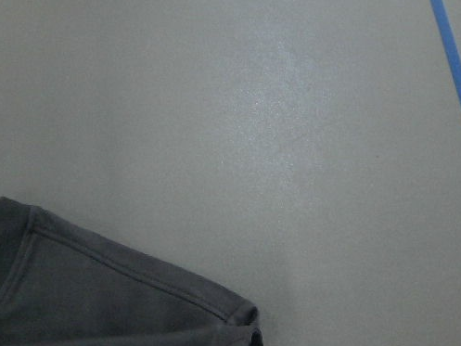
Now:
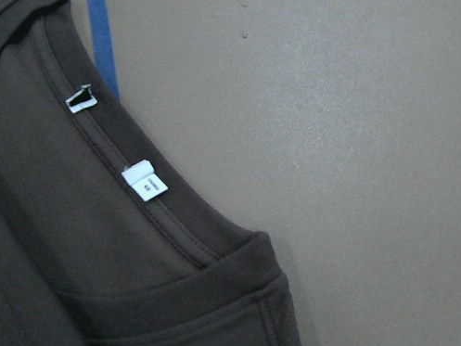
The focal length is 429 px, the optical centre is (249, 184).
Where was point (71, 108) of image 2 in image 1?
out of view
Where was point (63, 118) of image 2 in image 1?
out of view
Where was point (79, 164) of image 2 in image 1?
out of view
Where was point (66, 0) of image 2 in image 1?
out of view
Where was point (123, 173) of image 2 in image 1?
out of view
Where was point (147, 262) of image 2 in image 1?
out of view
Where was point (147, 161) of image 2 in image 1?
out of view
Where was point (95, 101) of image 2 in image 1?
out of view
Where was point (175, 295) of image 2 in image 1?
out of view
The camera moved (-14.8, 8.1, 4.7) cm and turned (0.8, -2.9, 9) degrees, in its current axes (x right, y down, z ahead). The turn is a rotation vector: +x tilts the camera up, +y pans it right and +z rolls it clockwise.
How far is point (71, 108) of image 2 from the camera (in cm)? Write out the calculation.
Match in image 1: out of view, so can't triangulate
Depth ≈ 21.1 cm
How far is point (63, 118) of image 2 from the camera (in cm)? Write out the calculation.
Match in image 1: out of view, so can't triangulate
Depth ≈ 21.0 cm
